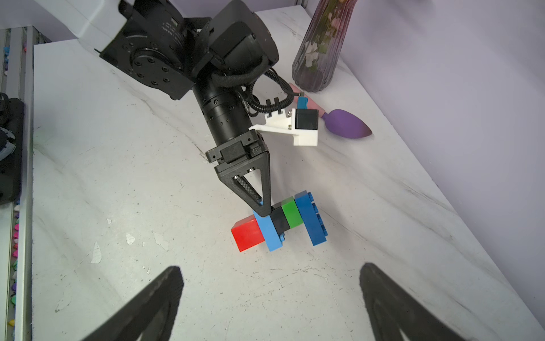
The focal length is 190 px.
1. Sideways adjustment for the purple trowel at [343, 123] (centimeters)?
right by 16.6
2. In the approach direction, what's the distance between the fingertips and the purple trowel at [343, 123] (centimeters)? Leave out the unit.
37.1
